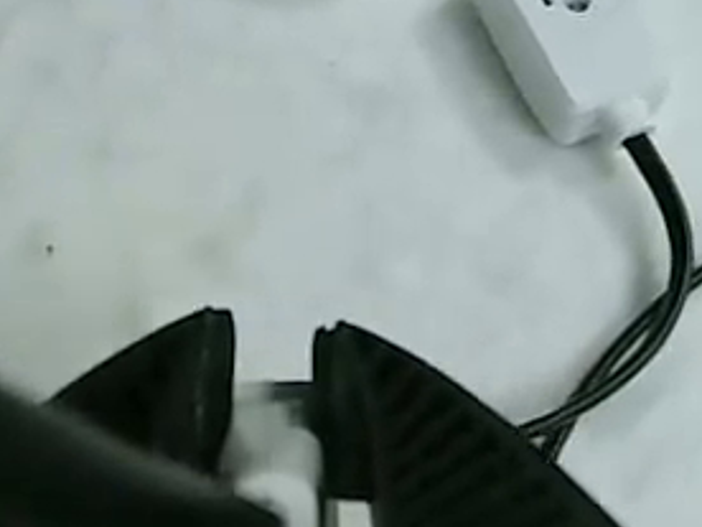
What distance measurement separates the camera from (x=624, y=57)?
9.86 inches

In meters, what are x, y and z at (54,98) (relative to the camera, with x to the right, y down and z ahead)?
(-0.069, -0.038, 0.263)

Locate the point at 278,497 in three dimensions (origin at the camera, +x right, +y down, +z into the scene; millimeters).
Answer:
(-7, 24, 121)

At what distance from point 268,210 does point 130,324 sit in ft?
0.128

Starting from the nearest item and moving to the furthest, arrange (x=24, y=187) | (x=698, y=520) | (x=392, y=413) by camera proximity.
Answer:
1. (x=392, y=413)
2. (x=698, y=520)
3. (x=24, y=187)

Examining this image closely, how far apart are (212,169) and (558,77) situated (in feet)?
0.257

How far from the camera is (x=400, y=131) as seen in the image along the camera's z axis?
10.34 inches

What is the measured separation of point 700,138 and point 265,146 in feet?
0.324

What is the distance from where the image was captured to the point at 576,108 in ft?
0.808

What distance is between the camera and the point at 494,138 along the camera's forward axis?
10.35 inches

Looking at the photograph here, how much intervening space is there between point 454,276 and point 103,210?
3.06 inches

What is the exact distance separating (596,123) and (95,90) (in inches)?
4.49

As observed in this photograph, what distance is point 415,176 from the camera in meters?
0.258

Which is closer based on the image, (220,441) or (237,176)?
(220,441)

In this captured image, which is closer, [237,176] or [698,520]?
[698,520]

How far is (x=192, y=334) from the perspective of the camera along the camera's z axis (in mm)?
127

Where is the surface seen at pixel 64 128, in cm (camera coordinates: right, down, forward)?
(-6.5, -3.1, 26.0)

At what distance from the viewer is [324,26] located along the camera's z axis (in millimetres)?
274

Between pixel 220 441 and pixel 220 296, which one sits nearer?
pixel 220 441

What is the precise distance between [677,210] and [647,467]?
0.176 ft

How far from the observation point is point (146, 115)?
0.860 feet

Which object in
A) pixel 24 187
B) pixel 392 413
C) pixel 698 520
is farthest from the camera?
pixel 24 187

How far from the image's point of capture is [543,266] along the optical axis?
0.820ft
